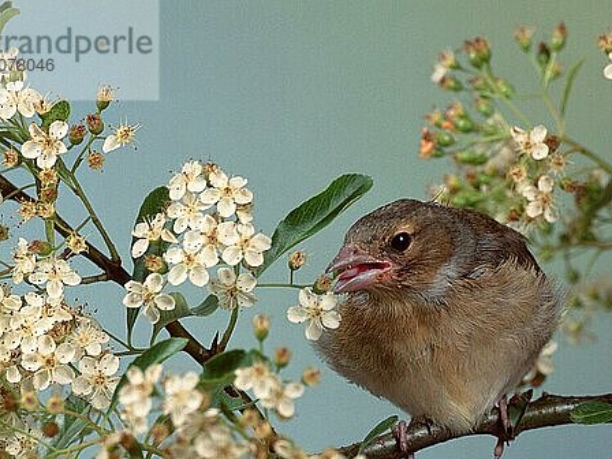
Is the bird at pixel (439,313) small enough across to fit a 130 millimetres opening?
Yes.
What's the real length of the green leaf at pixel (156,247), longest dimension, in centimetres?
3.3 centimetres.
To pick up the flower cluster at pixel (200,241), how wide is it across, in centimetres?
3.3 centimetres.
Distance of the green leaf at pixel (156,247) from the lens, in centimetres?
38.0 centimetres.
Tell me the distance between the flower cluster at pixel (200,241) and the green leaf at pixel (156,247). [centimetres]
2.5 centimetres.
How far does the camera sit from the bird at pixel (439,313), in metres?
0.444 metres.
